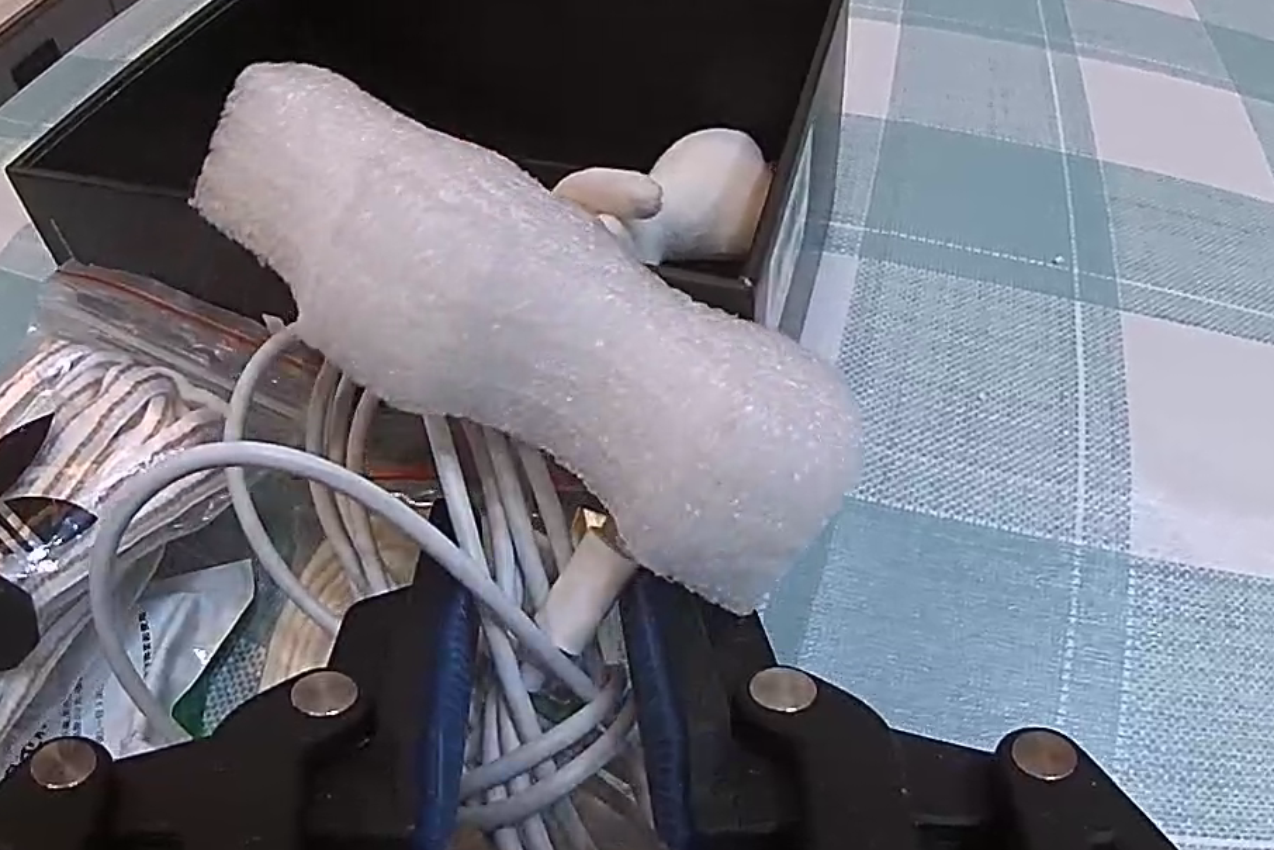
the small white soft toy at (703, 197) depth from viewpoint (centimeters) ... 20.7
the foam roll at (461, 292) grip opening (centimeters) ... 2.8
